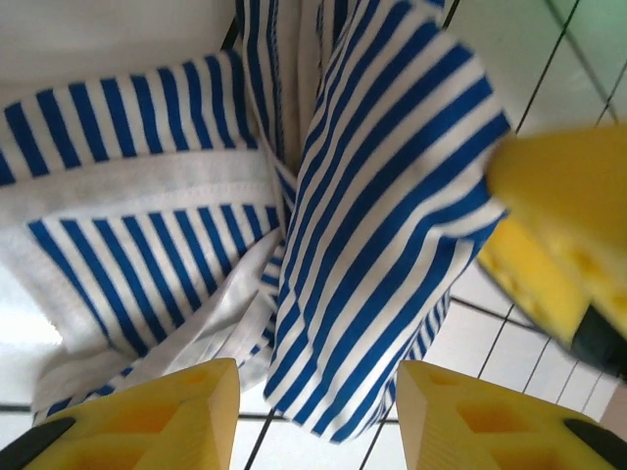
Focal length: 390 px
Seen from the camera, the spot at pixel (x=17, y=196) lies at a depth of 129 mm.
The distance from the spot at pixel (x=380, y=323) to the spot at pixel (x=193, y=324) is 90 mm.
Seen from the camera, the spot at pixel (x=118, y=365) lies at a depth of 163 mm.
In this image, the depth of the spot at pixel (x=380, y=323) is roughly 121 mm.
